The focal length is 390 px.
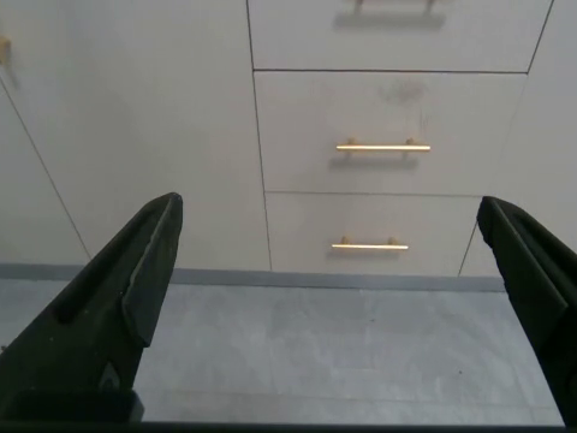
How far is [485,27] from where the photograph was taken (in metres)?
0.52

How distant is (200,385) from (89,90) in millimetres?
560

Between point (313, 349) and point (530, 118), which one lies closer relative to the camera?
point (530, 118)

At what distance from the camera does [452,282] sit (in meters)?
0.91

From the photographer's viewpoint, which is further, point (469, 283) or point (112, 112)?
point (469, 283)

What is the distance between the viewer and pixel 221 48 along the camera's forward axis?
1.841ft

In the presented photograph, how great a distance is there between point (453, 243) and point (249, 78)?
498 millimetres

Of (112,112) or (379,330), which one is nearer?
(112,112)

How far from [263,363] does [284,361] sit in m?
0.04

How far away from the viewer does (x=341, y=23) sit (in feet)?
1.74

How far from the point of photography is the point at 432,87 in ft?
1.89

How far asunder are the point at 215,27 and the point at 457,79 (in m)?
0.35

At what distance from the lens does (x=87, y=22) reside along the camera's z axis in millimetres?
550

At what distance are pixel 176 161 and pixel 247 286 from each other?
0.38 m

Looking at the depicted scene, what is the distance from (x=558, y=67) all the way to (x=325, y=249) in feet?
1.60

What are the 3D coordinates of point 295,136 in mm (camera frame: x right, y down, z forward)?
(11, -128, 638)

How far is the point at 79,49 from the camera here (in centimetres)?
57.5

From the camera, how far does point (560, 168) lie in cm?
65.3

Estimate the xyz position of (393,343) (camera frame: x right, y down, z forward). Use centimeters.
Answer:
(22.1, 26.7, 82.0)

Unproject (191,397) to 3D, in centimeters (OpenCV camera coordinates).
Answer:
(-18.3, 34.4, 75.4)

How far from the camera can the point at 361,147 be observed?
621mm
